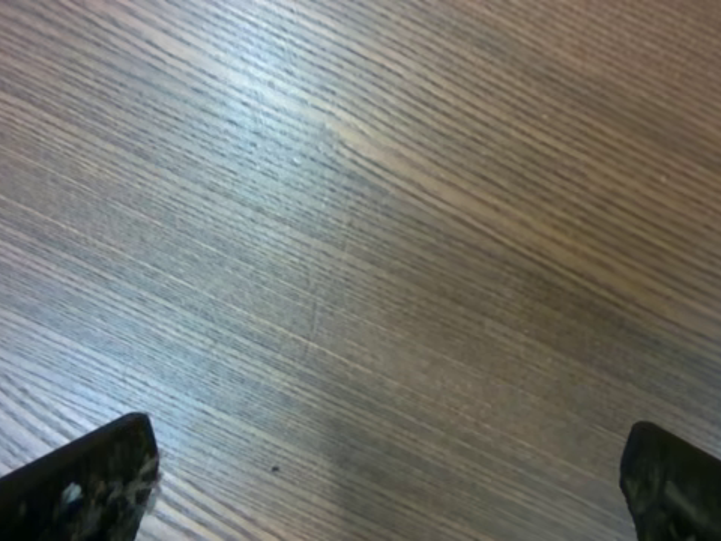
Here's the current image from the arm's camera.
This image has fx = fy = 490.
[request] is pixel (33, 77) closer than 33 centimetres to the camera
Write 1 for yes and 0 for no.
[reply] 1
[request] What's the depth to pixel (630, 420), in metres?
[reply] 0.148 metres.
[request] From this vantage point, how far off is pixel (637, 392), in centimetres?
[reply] 14.7 centimetres.
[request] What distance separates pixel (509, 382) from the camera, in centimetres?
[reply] 15.4 centimetres.
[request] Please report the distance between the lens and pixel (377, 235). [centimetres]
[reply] 15.7 centimetres.
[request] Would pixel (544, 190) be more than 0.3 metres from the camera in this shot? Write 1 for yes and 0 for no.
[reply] 0
